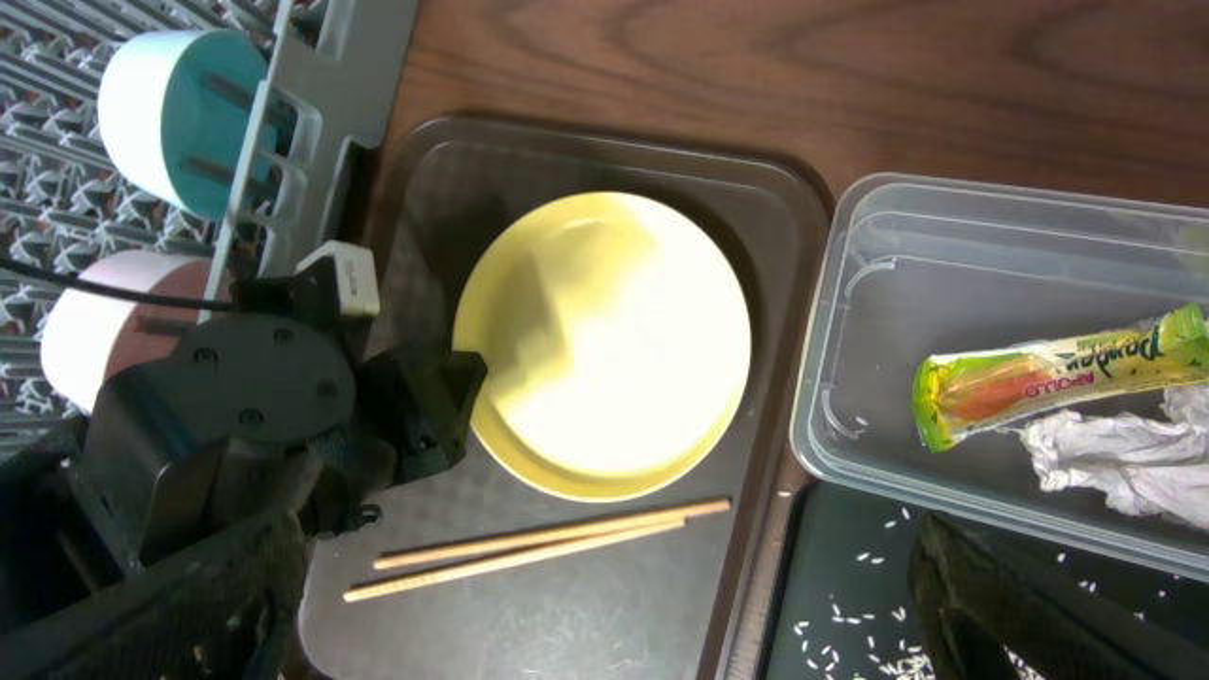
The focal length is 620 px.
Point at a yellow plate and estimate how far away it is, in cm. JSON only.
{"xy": [601, 308], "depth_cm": 39.0}
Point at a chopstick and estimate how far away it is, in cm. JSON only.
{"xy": [594, 527], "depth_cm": 38.0}
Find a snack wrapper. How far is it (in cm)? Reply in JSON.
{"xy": [979, 388], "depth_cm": 30.6}
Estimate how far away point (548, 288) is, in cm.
40.1
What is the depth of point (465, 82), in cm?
43.6
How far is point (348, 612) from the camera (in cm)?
41.9
